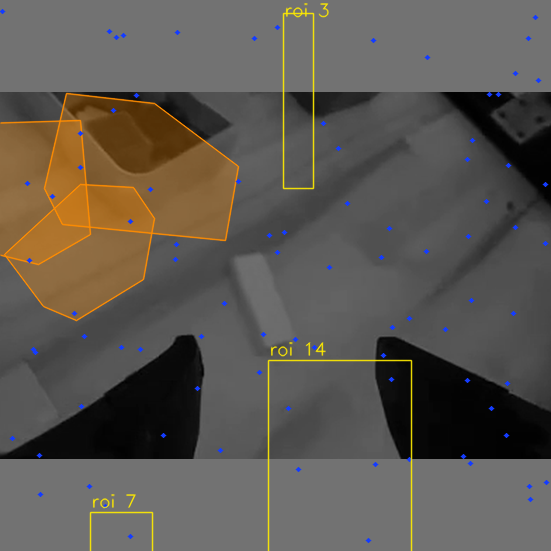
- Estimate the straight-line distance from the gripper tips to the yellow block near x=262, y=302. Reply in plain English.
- The separation between the fingertips and the yellow block near x=262, y=302 measures 22.7 centimetres.
